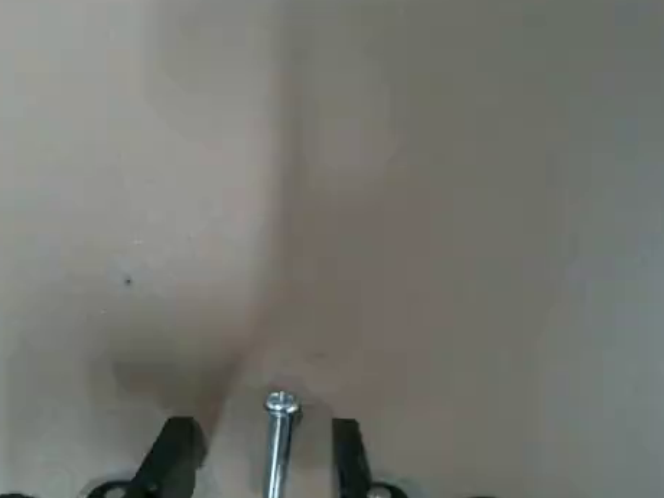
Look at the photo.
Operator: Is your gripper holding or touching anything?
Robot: No, your gripper's fingers are apart and not gripping anything.
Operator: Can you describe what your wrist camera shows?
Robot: A silver screw with its head pointing away from you lies between two black gripper fingers, over a plain beige-grey surface with soft shadows and a small dark speck.
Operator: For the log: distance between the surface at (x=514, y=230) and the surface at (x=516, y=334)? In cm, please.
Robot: 2.9 cm
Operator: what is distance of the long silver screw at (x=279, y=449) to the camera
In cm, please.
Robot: 15.4 cm
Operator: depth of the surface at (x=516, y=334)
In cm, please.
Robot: 15.7 cm
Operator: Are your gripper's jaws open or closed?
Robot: Open
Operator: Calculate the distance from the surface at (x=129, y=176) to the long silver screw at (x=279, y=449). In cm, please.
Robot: 8.5 cm
